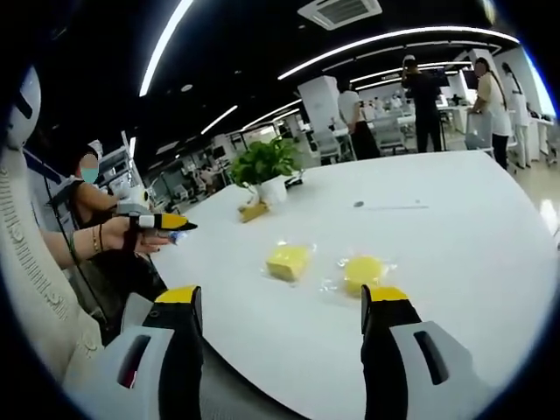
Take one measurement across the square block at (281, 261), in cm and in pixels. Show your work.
True size ≈ 10.1 cm
Edge pixels: (267, 259), (307, 265)
Size in the image = √((307 - 267)² + (265 - 259)²) = 40 px
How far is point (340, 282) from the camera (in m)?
0.352
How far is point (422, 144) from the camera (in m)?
2.052
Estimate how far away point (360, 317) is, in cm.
25.8
